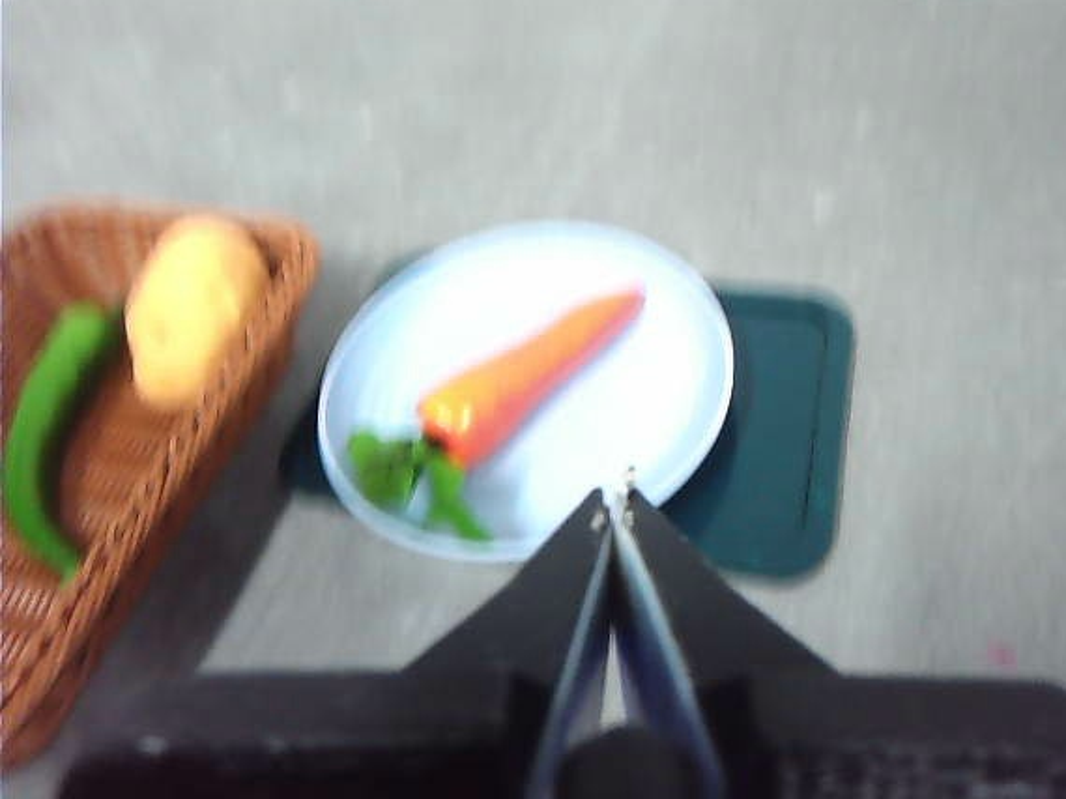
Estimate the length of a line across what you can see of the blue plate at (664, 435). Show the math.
Real size ≈ 20.3 cm
Edges: (324, 467), (721, 305)
Size in the image = sqrt((721 - 324)^2 + (467 - 305)^2) = 429 px
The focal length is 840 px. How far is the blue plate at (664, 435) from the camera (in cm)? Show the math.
Distance = focal length * real size / size in the image = 840 * 20.3 / 429 = 39.7 cm
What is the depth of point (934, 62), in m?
0.605
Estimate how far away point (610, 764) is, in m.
0.079
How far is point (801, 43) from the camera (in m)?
0.641
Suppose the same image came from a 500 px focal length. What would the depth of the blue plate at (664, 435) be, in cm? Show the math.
Distance = focal length * real size / size in the image = 500 * 20.3 / 429 = 23.7 cm
